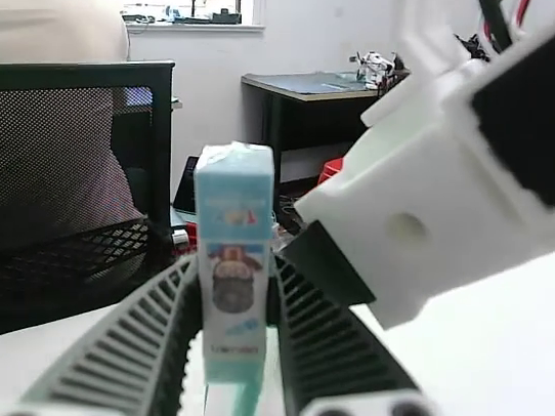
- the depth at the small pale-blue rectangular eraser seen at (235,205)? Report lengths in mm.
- ~106mm
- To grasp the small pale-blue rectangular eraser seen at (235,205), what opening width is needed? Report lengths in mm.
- ~17mm
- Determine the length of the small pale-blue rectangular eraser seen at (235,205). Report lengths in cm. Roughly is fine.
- ~6cm
